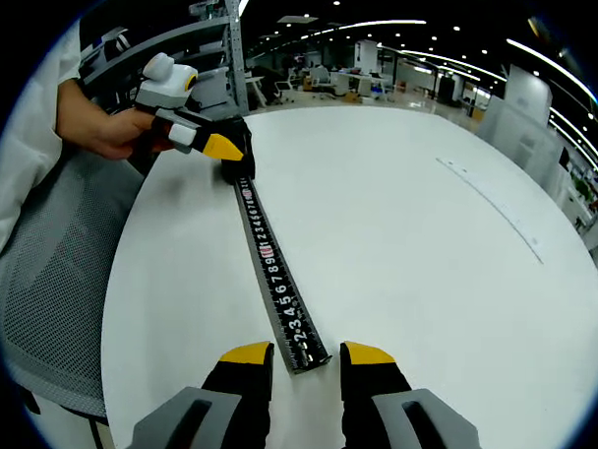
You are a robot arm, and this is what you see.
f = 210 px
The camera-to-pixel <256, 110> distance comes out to 355 centimetres.
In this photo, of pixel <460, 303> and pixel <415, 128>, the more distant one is pixel <415, 128>.
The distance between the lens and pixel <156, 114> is 18 centimetres.
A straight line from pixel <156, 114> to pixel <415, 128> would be 58 centimetres long.
